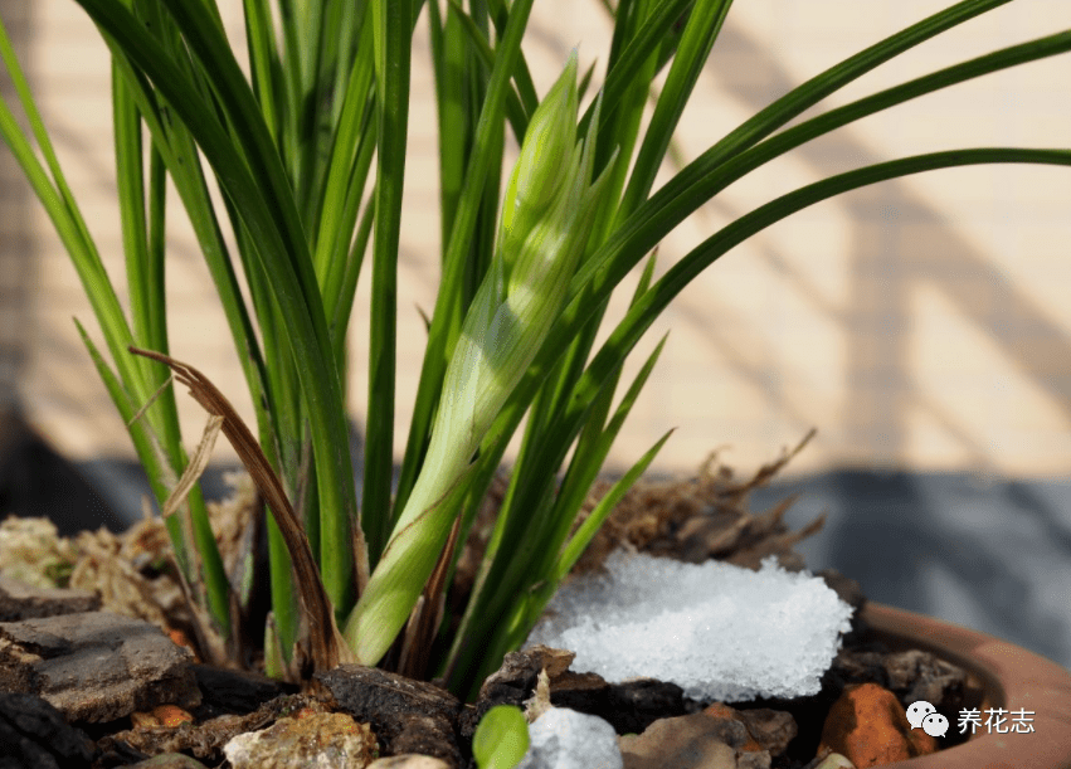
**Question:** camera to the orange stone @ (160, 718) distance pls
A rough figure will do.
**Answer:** I'd estimate 22 cm.

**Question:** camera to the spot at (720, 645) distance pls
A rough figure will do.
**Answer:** I'd estimate 26 cm.

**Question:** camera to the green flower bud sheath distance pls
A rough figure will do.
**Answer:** I'd estimate 21 cm.

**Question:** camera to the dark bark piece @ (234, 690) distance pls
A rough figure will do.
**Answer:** I'd estimate 24 cm.

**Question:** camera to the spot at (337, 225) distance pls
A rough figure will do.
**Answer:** I'd estimate 24 cm.

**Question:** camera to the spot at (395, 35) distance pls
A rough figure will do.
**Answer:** I'd estimate 21 cm.

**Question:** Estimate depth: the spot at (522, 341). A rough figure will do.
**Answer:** 21 cm or so.

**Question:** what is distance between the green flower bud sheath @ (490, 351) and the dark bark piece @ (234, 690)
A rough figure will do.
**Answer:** About 8 cm, straight-line.

